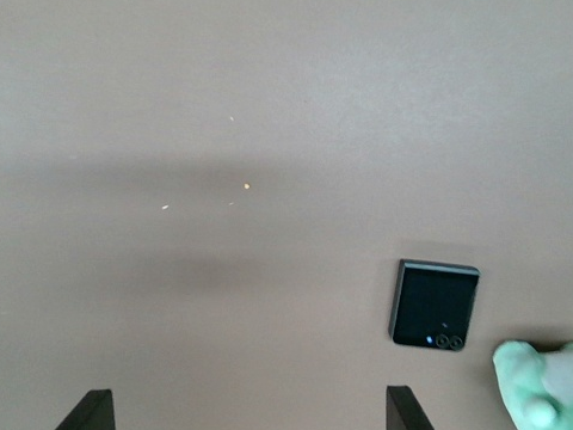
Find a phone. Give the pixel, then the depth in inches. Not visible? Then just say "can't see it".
(436, 306), 17 inches
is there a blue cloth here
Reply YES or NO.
NO
